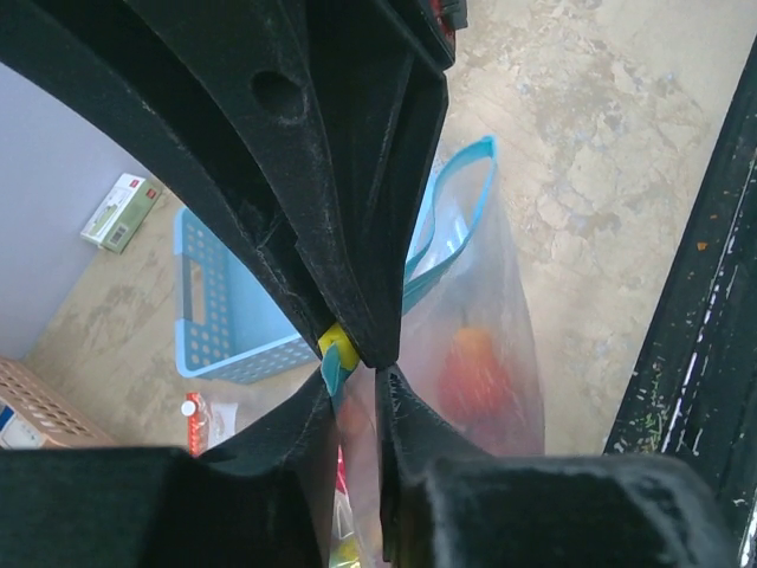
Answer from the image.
Q: How far must the jaws travel forward to reach the level of the blue basket located at (234,336)?
A: Roughly 22.8 centimetres
Q: how much left or right till im lined up with the blue basket located at (234,336)
A: Left 15.9 centimetres
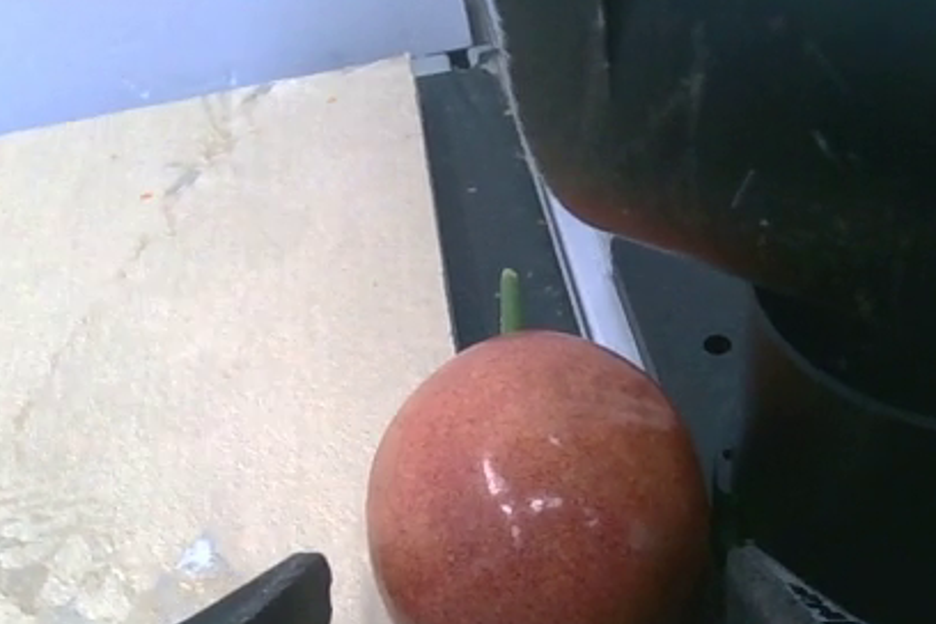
Q: how much left or right till im lined up with the red-orange fruit located at (540,508)
A: Right 0.3 centimetres
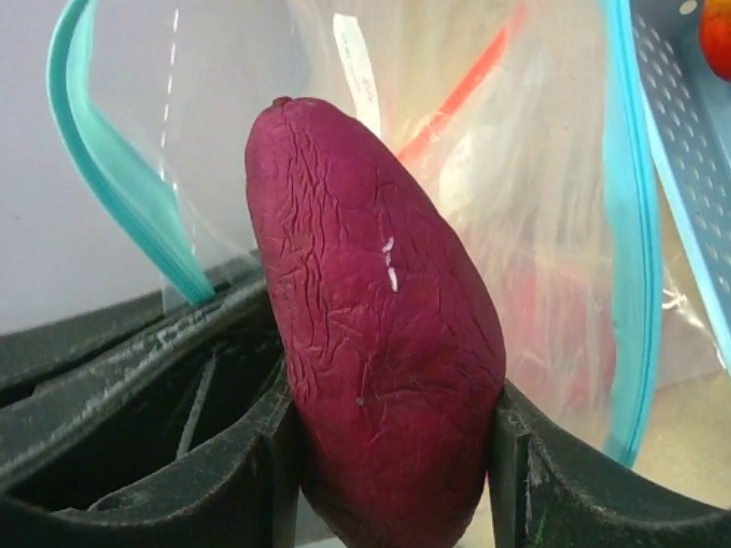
Q: how much left or right till im lined up with the basket located at (714,128)
A: Right 16.8 centimetres
